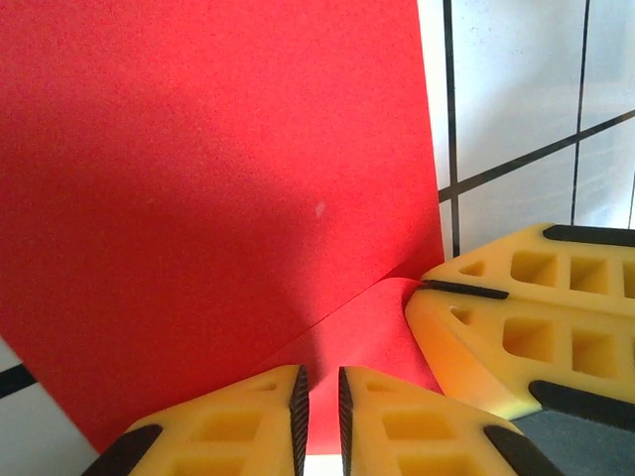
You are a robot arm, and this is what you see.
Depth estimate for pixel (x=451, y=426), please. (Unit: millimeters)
64 mm
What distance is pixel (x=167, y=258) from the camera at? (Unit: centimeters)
7.0 cm
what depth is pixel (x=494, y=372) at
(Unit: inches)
3.4 in
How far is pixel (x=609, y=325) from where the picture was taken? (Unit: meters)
0.086 m
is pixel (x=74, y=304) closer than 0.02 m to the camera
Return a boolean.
false
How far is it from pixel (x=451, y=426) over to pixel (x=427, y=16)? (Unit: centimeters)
9.7 cm
